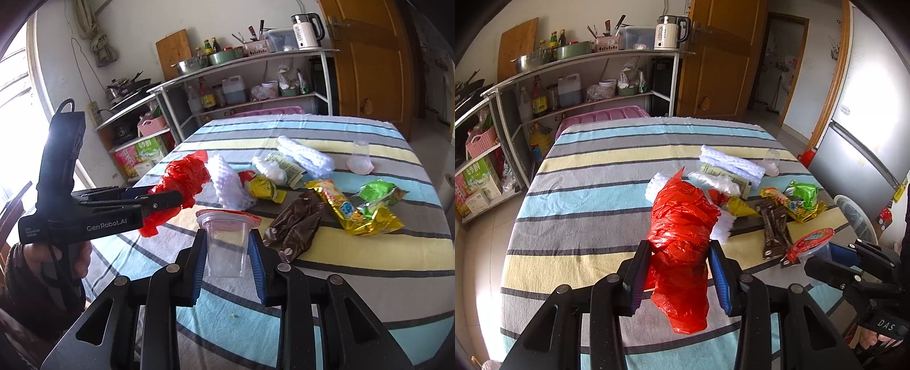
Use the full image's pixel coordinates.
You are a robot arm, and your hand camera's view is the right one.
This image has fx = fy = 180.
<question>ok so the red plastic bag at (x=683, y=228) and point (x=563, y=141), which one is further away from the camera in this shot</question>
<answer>point (x=563, y=141)</answer>
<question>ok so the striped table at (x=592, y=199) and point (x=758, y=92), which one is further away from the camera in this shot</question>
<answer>point (x=758, y=92)</answer>
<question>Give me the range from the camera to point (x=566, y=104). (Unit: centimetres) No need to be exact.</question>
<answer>82 centimetres</answer>
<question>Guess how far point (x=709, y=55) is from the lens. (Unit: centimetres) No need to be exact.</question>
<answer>91 centimetres</answer>
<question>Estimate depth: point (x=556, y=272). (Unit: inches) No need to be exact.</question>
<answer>5 inches</answer>
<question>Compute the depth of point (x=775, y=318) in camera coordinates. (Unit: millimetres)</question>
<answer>127 millimetres</answer>
